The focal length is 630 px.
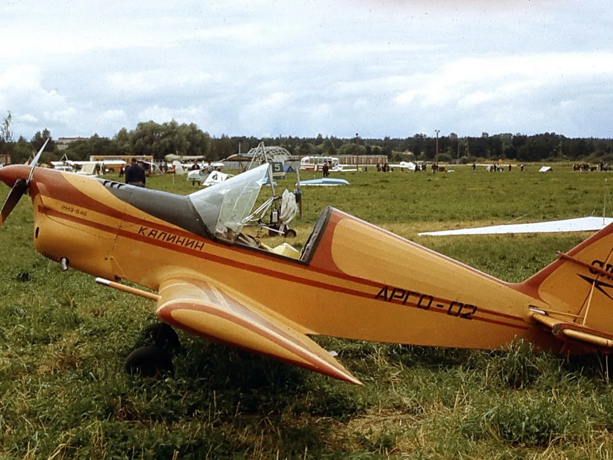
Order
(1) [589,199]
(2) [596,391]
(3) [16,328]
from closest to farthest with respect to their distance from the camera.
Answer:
(2) [596,391] → (3) [16,328] → (1) [589,199]

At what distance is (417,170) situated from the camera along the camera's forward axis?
77.8 meters

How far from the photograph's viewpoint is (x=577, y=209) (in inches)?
857

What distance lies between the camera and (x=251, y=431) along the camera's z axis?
4609 mm

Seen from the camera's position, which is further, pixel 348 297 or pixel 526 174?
pixel 526 174

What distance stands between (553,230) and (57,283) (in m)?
11.0

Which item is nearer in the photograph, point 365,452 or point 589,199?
point 365,452

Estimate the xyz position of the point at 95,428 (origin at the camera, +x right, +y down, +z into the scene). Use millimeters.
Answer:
(-1417, 1333, 4287)

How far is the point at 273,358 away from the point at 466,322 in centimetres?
226

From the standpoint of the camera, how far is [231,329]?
14.4 ft

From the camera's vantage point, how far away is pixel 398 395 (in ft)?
17.3

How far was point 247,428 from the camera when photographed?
15.2 feet

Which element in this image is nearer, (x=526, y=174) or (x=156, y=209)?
(x=156, y=209)

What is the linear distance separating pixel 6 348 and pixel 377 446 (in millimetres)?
4095

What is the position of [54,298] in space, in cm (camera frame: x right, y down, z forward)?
(-333, 90, 847)

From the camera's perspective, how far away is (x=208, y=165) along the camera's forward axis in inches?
2399

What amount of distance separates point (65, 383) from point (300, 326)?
2030mm

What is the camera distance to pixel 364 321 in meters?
5.68

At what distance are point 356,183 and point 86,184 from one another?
118 ft

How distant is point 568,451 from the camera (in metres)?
4.15

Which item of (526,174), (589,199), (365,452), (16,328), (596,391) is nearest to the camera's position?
(365,452)

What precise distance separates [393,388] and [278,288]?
1.34 m

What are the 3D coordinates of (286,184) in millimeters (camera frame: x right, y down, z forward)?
(-1274, -2940, 40721)
